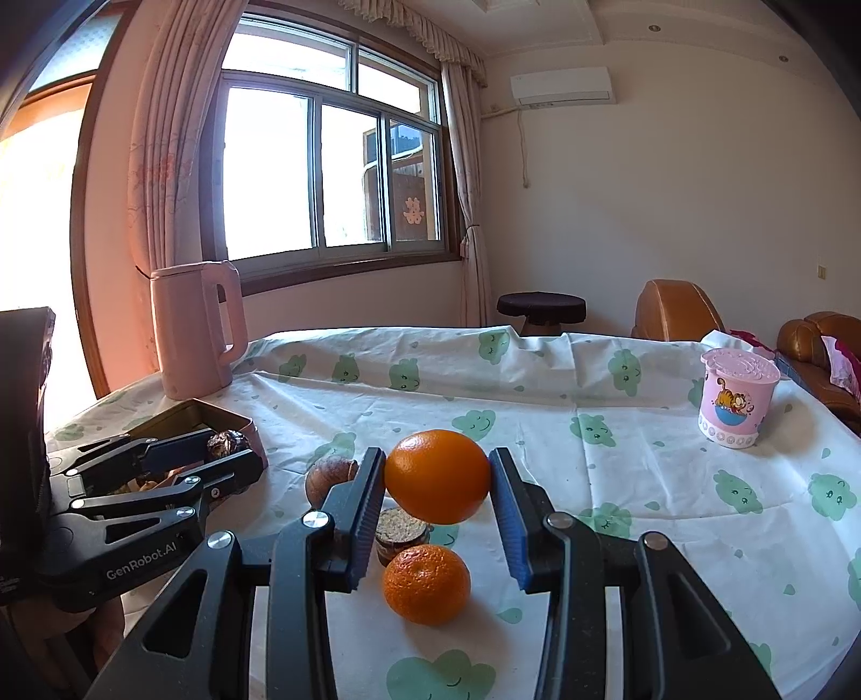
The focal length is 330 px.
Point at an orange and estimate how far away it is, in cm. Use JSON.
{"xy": [437, 472], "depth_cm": 10.5}
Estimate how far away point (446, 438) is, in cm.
11.4
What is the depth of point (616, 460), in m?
0.259
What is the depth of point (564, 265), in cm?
225.8
